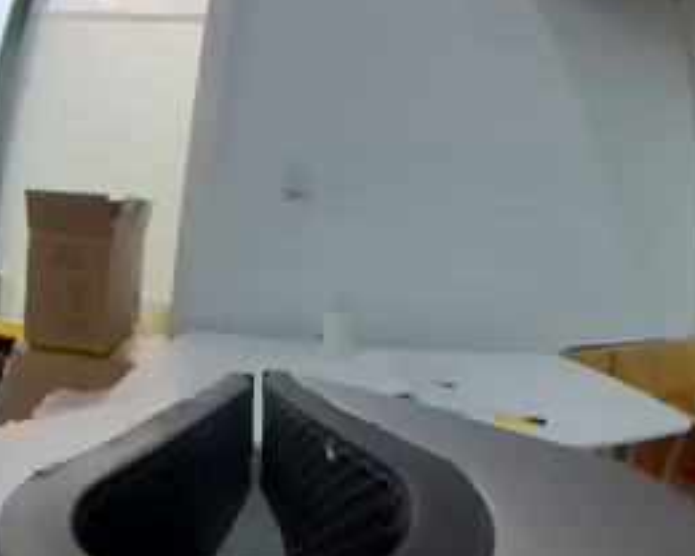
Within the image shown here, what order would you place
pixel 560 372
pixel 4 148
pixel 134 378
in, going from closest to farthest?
pixel 134 378 < pixel 560 372 < pixel 4 148

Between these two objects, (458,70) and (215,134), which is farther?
(458,70)

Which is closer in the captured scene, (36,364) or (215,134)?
(36,364)

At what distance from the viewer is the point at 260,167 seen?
4.150ft

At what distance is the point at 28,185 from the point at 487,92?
1938mm

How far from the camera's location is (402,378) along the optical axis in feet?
3.427

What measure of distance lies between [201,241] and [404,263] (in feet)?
2.246

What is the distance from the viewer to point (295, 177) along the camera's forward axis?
1.294 meters

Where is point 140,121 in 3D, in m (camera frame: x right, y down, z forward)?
(-0.842, -0.626, 1.421)

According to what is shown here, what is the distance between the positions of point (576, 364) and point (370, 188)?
0.866 m

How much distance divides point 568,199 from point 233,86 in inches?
52.24

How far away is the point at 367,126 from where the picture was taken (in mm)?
1322

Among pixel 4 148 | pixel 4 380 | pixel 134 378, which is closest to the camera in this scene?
pixel 134 378

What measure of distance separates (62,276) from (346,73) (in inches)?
43.60

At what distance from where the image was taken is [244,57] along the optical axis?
119.8 centimetres

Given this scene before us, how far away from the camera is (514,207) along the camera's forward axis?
4.854 ft

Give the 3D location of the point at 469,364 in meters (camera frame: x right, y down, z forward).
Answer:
(0.354, 0.256, 1.219)

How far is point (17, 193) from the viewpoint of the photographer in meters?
1.358

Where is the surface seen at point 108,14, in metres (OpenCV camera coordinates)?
(-1.038, -1.152, 1.327)

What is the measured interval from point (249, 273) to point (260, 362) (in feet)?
1.195

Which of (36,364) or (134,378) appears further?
(36,364)

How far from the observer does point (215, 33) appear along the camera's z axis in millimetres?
1149

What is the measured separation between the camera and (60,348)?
0.926 m
